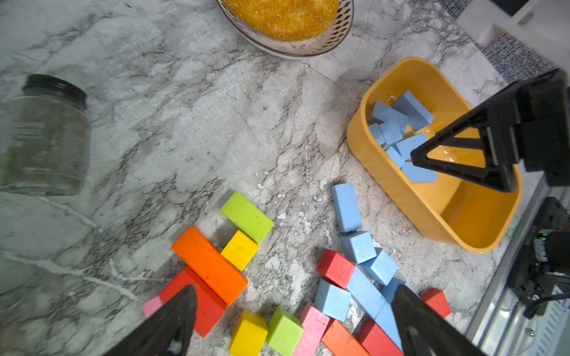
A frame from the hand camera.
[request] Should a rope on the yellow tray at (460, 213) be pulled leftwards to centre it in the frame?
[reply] yes
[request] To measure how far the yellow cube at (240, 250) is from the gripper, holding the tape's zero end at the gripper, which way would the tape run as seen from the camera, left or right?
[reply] left
